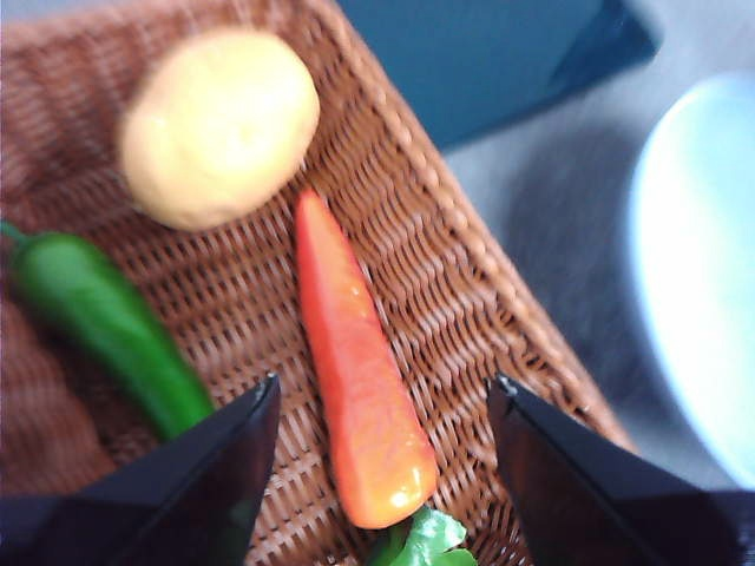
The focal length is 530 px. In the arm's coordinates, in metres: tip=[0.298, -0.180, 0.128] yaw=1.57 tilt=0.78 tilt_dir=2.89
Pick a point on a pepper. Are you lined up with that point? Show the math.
Pepper: pixel (69, 283)
Going straight down, the gripper lands at: (329, 439)
Gap right in the image ~ -0.101 m
Gap up in the image ~ 0.050 m
Image right, in the arm's axes = (cos(yaw), sin(yaw)) = (cos(1.57), sin(1.57)) = (0.001, 1.000)
Image up, in the arm's axes = (-sin(yaw), cos(yaw)) = (-1.000, 0.001)
Move = gap right * image right + gap up * image up = -0.101 * (0.001, 1.000) + 0.050 * (-1.000, 0.001) = (-0.050, -0.101) m
New position = tip + move = (0.298, -0.180) + (-0.050, -0.101) = (0.248, -0.281) m
Distance to move = sqrt((-0.050)**2 + (-0.101)**2) = 0.113 m
Lined up (within 0.02 m)? 0.113 >= 0.02, so no
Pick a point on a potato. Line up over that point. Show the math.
Potato: pixel (218, 126)
Going straight down, the gripper lands at: (329, 439)
Gap right in the image ~ -0.053 m
Gap up in the image ~ 0.106 m
Image right, in the arm's axes = (cos(yaw), sin(yaw)) = (cos(1.57), sin(1.57)) = (0.001, 1.000)
Image up, in the arm's axes = (-sin(yaw), cos(yaw)) = (-1.000, 0.001)
Move = gap right * image right + gap up * image up = -0.053 * (0.001, 1.000) + 0.106 * (-1.000, 0.001) = (-0.106, -0.053) m
New position = tip + move = (0.298, -0.180) + (-0.106, -0.053) = (0.192, -0.233) m
Distance to move = sqrt((-0.106)**2 + (-0.053)**2) = 0.119 m
Lined up before the move (within 0.02 m)? 0.119 >= 0.02, so no
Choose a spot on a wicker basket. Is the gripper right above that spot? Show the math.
Wicker basket: pixel (463, 318)
Going straight down, the gripper lands at: (329, 439)
Gap right in the image ~ 0.052 m
Gap up in the image ~ 0.048 m
Image right, in the arm's axes = (cos(yaw), sin(yaw)) = (cos(1.57), sin(1.57)) = (0.001, 1.000)
Image up, in the arm's axes = (-sin(yaw), cos(yaw)) = (-1.000, 0.001)
Move = gap right * image right + gap up * image up = 0.052 * (0.001, 1.000) + 0.048 * (-1.000, 0.001) = (-0.048, 0.052) m
New position = tip + move = (0.298, -0.180) + (-0.048, 0.052) = (0.250, -0.128) m
Distance to move = sqrt((-0.048)**2 + 0.052**2) = 0.071 m
Lined up (within 0.02 m)? 0.071 >= 0.02, so no
